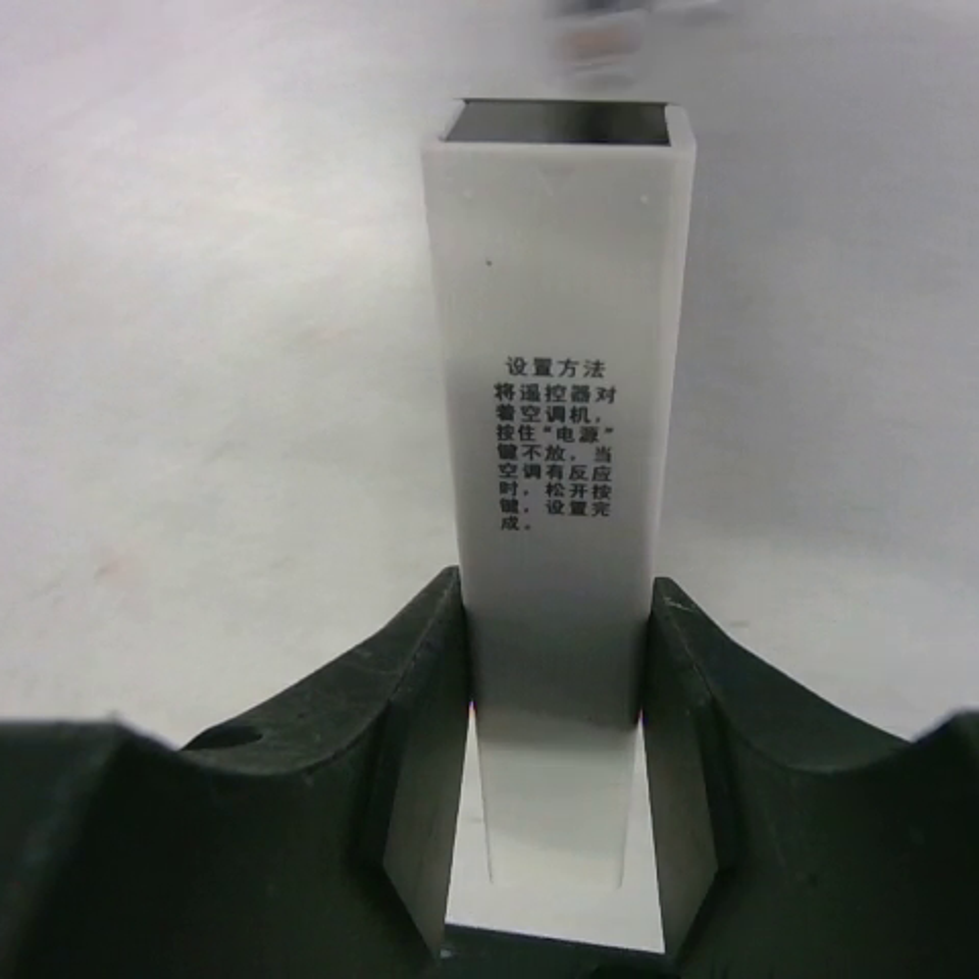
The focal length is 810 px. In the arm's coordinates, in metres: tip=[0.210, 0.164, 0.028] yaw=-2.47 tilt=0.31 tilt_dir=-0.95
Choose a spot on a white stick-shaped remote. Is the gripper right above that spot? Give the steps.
White stick-shaped remote: pixel (555, 198)
Where the gripper would land: (555, 587)
Gap right in the picture ≈ 0.001 m
Gap up in the picture ≈ 0.076 m
Picture right, in the arm's axes = (cos(yaw), sin(yaw)) = (cos(-2.47), sin(-2.47)) = (-0.783, -0.622)
Picture up, in the arm's axes = (-sin(yaw), cos(yaw)) = (0.622, -0.783)
Move = gap right × picture right + gap up × picture up = 0.001 × (-0.783, -0.622) + 0.076 × (0.622, -0.783) = (0.046, -0.060) m
Target = tip + move = (0.210, 0.164) + (0.046, -0.060) = (0.256, 0.104) m
Distance to move = √(0.046² + (-0.060)²) = 0.076 m
Lined up (within 0.02 m)? 0.076 ≥ 0.02, so no
